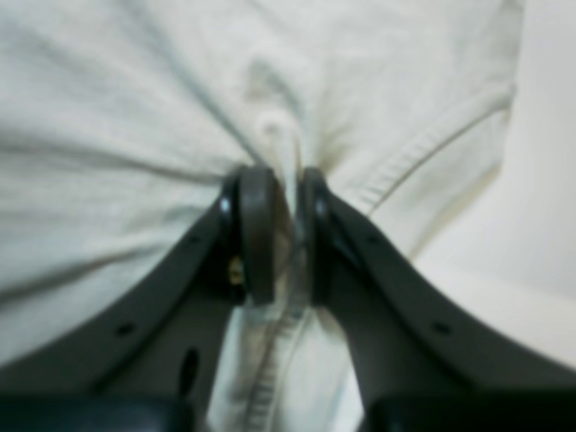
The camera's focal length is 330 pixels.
Is the spot at (285,112) less than 7 centimetres from the camera? -> No.
What is the Euclidean distance between the spot at (171,312) and the spot at (285,112)? Answer in centimeters. Roughly is fine. -> About 8 centimetres.
Which of these two is further from the camera: the spot at (410,291), the spot at (188,163)? -> The spot at (188,163).
Tell me the distance from the viewpoint to the spot at (42,329). Answer in centimeters. Roughly is fine. -> About 11 centimetres.
Would you say the spot at (154,215) sits under 20 centimetres away from the camera? -> Yes.
